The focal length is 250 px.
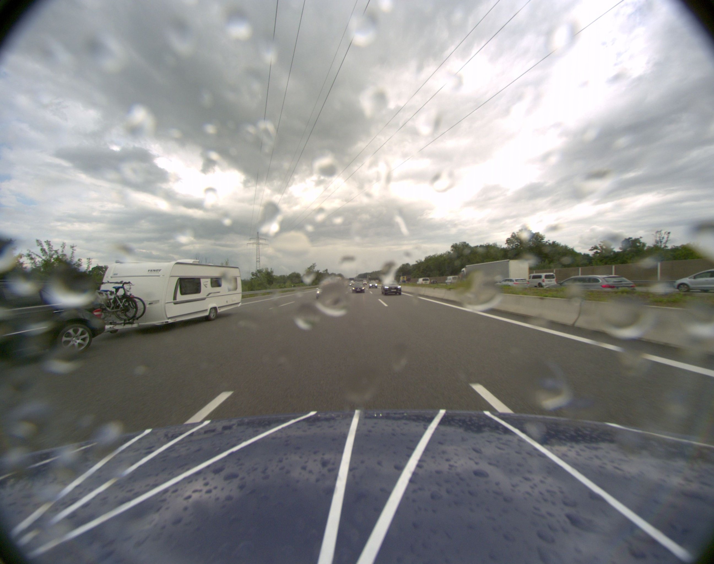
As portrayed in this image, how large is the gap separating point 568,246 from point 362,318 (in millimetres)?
73418

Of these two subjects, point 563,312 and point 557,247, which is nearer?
point 563,312

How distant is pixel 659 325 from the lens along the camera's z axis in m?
5.47

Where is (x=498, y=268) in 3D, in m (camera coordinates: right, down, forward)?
(20.29, -2.33, 36.34)

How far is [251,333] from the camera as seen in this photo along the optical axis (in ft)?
28.2

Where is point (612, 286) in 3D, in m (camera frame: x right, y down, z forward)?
(13.07, 0.09, 12.88)

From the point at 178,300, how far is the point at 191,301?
27.5 inches

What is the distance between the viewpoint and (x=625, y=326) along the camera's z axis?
6.23 metres

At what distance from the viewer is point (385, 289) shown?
97.9 ft

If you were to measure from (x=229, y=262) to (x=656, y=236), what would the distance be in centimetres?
5739

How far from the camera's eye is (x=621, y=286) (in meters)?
12.6

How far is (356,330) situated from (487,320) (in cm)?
548

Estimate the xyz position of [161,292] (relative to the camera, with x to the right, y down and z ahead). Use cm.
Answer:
(-672, 25, 853)

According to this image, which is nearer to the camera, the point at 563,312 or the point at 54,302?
the point at 54,302

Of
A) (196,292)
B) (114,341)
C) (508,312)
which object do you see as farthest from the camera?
(508,312)

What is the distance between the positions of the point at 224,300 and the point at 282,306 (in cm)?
632

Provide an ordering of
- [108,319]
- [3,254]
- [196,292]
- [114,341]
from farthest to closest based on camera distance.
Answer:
[3,254] → [196,292] → [114,341] → [108,319]

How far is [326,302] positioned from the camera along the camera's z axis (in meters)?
20.1

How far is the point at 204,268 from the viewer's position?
10.6 meters

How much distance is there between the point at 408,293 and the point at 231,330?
2336 centimetres

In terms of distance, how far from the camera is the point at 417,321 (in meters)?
10.1

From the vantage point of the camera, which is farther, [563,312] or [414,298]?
[414,298]

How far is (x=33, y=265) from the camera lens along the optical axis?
1773 cm
